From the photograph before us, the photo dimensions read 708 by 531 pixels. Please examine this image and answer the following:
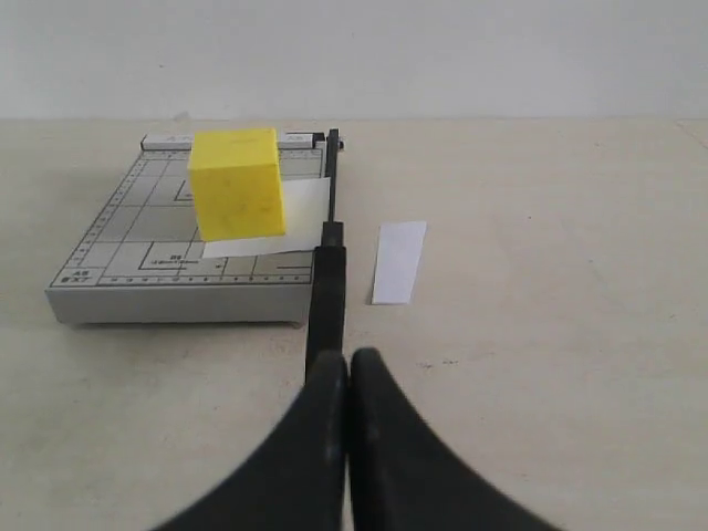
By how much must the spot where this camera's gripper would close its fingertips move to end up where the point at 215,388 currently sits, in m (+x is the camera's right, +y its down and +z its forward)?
(-0.084, 0.057, 0.216)

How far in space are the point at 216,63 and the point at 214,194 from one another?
0.320 meters

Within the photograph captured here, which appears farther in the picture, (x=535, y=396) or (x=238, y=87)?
(x=238, y=87)

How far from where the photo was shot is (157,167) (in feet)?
1.617

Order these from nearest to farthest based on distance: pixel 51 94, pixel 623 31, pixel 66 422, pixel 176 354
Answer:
pixel 66 422 < pixel 176 354 < pixel 623 31 < pixel 51 94

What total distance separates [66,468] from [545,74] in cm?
58.7

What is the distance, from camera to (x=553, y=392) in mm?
329

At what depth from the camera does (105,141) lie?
628mm

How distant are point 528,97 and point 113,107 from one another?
50.0cm

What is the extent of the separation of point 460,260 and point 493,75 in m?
0.292

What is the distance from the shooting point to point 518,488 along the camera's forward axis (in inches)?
11.07

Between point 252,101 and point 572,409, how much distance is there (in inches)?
19.68

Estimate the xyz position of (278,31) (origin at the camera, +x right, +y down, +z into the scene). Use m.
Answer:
(-0.082, -0.235, 0.608)

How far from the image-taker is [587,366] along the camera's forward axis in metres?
0.345

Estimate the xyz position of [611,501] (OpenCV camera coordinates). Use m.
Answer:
(0.129, 0.129, 0.275)

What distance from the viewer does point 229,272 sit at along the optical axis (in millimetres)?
367

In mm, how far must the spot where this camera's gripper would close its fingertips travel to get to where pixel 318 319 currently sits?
169

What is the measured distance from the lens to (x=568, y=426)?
310 millimetres

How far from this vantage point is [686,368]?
341 mm

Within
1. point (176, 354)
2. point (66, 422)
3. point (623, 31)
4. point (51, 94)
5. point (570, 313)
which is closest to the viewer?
point (66, 422)

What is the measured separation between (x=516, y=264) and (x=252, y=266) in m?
0.204

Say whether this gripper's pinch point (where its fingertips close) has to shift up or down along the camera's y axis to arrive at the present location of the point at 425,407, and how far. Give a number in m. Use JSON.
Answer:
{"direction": "down", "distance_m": 0.065}

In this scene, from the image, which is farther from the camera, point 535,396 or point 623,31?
point 623,31

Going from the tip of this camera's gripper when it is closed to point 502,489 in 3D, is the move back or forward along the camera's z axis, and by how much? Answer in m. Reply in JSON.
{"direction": "forward", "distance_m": 0.161}

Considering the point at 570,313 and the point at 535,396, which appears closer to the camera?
the point at 535,396

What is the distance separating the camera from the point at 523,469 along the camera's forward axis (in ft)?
0.950

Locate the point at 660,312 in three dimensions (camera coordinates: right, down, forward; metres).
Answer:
(0.215, 0.048, 0.383)
